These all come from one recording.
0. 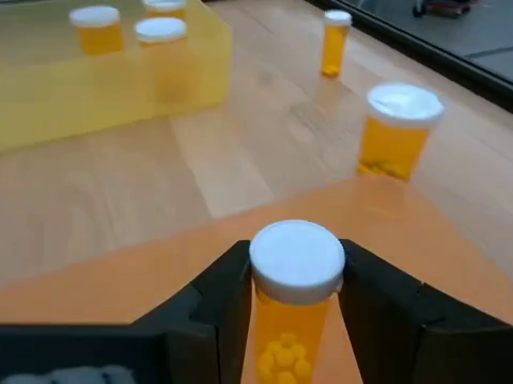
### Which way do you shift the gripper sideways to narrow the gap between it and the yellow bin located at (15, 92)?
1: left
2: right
1

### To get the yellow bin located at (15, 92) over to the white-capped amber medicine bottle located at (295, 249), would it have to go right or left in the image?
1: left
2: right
2

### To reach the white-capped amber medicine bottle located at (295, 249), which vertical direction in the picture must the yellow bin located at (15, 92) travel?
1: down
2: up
1

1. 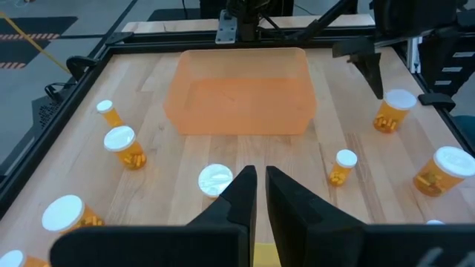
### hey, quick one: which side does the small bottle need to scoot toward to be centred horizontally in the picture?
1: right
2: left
2

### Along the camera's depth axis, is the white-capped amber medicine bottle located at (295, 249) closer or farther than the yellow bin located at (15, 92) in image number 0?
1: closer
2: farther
1

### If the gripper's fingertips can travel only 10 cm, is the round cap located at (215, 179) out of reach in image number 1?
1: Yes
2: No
1

